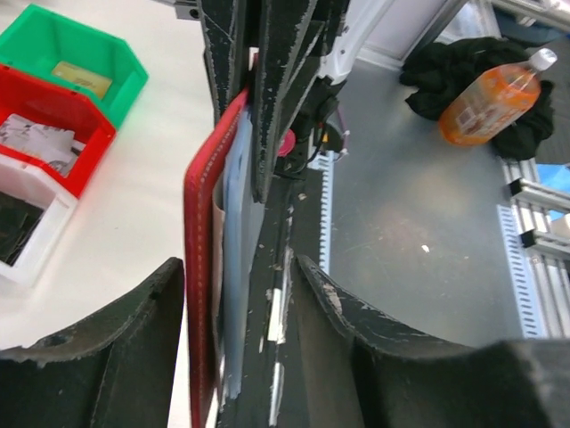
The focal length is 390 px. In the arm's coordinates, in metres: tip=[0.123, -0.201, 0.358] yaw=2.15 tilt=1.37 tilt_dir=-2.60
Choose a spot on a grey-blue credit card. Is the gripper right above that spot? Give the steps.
Grey-blue credit card: at (233, 224)
Going straight down, the gripper lands at: (174, 367)
Gap right in the picture ~ -0.009 m (measured parallel to the ground, though from here the point appears right of the landing spot)
Gap up in the picture ~ -0.001 m
Picture right, in the arm's axes = (cos(yaw), sin(yaw)) = (cos(2.15), sin(2.15)) = (-0.547, 0.837)
Picture up, in the arm's axes = (-sin(yaw), cos(yaw)) = (-0.837, -0.547)
Move = gap right * picture right + gap up * picture up = -0.009 * (-0.547, 0.837) + (-0.001) * (-0.837, -0.547) = (0.006, -0.007) m
Goal = tip + move = (0.123, -0.201) + (0.006, -0.007) = (0.129, -0.208) m
Length of the move = sqrt(0.006**2 + (-0.007)**2) = 0.009 m
Lined up (within 0.02 m)? 0.009 < 0.02, so yes
